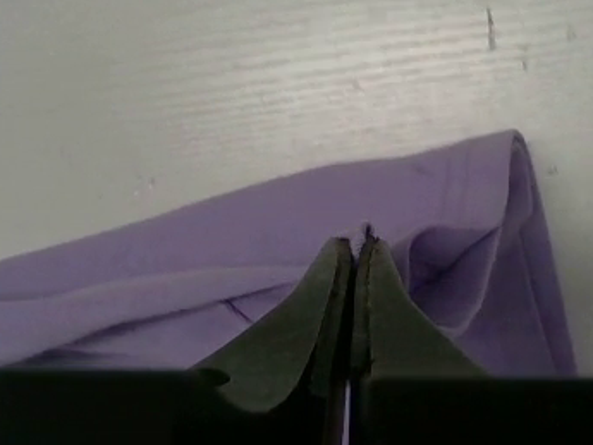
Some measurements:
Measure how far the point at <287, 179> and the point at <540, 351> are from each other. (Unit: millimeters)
roughly 111 millimeters

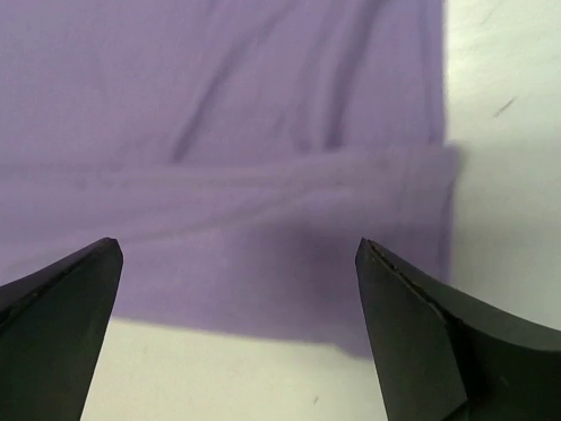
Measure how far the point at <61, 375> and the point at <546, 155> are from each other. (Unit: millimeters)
roughly 214 millimeters

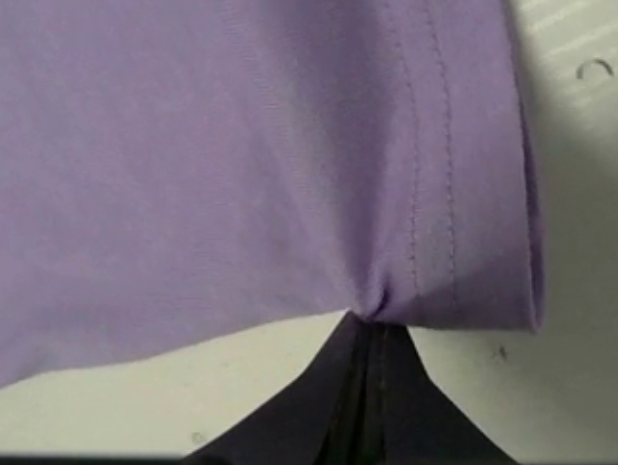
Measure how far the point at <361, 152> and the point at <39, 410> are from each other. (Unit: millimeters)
roughly 152 millimeters

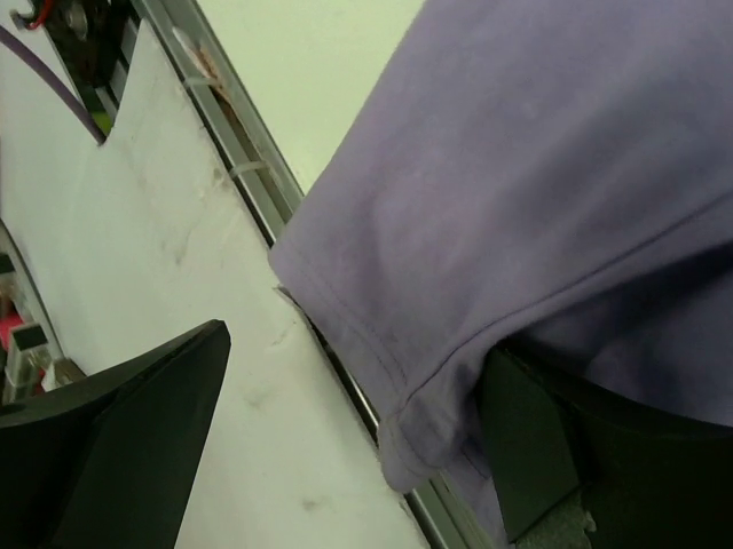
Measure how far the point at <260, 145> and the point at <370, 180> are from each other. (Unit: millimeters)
roughly 72 millimeters

